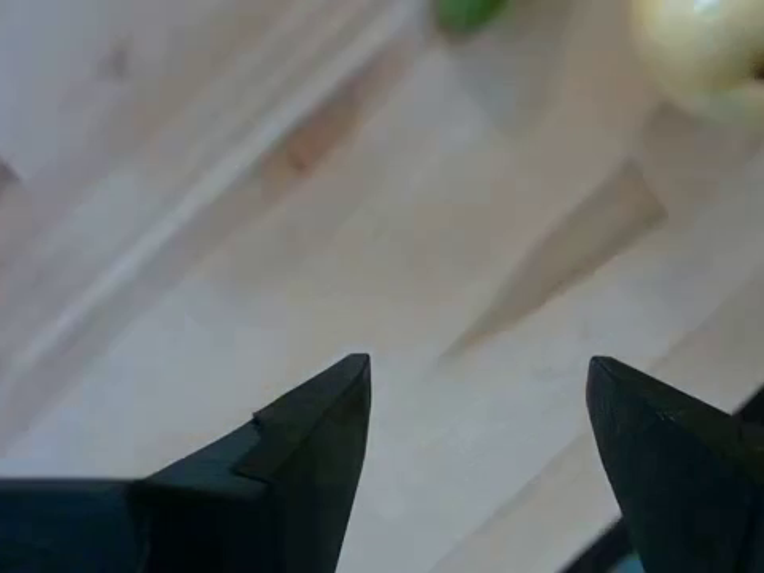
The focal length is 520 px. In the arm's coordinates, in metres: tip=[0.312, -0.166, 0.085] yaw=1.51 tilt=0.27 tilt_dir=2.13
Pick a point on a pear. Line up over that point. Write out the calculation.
Pear: pixel (752, 61)
Where the gripper would land: (416, 294)
Gap right in the picture ≈ 0.080 m
Gap up in the picture ≈ 0.073 m
Picture right, in the arm's axes = (cos(yaw), sin(yaw)) = (cos(1.51), sin(1.51)) = (0.061, 0.998)
Picture up, in the arm's axes = (-sin(yaw), cos(yaw)) = (-0.998, 0.061)
Move = gap right × picture right + gap up × picture up = 0.080 × (0.061, 0.998) + 0.073 × (-0.998, 0.061) = (-0.068, 0.084) m
Goal = tip + move = (0.312, -0.166) + (-0.068, 0.084) = (0.244, -0.082) m
Distance to move = √((-0.068)² + 0.084²) = 0.108 m
Lined up to begin with (within 0.02 m)? 0.108 ≥ 0.02, so no
